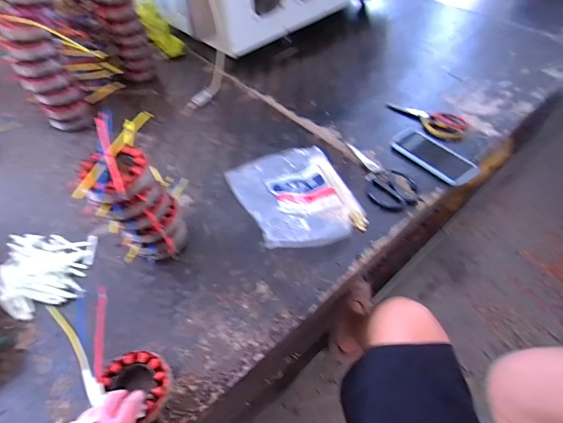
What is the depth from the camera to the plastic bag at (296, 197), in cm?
63.5
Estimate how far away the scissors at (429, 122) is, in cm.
81.3
